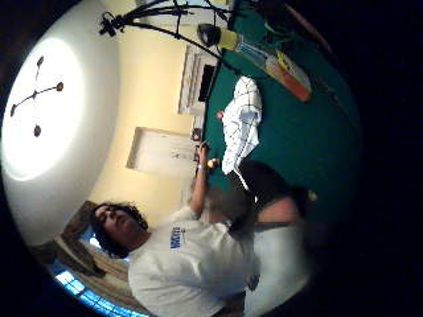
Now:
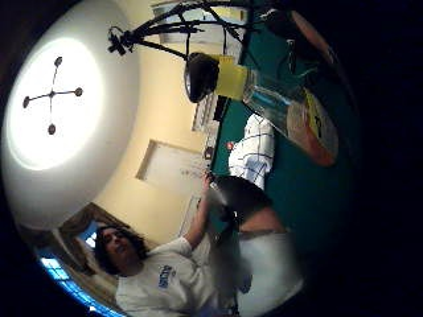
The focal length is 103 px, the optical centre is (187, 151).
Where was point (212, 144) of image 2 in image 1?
[199, 125]
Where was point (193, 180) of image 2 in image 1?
[185, 162]
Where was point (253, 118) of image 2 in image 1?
[240, 81]
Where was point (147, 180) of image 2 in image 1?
[138, 168]
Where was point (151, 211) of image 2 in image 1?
[147, 198]
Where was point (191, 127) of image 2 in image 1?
[176, 110]
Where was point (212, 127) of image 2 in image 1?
[198, 108]
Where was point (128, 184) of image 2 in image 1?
[120, 175]
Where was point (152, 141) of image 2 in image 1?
[138, 129]
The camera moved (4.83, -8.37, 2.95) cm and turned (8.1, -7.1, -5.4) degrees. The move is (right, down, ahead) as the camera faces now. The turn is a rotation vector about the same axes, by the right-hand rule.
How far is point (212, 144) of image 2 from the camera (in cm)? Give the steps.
Same point in image 1: (199, 125)
Lens distortion: small
Without the rotation = (199, 125) rotated by (-8.1, 7.1, 5.4) degrees = (213, 141)
Disparity in y = 141 - 144 = -3 px, too small to triangulate
Depth by eye ≈ 324.1 cm
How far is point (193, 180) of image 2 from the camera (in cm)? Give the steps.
Same point in image 1: (185, 162)
Lens distortion: small
Without the rotation = (185, 162) rotated by (-8.1, 7.1, 5.4) degrees = (196, 178)
Disparity in x = 196 - 193 = 3 px, too small to triangulate
Depth by eye ≈ 317.5 cm
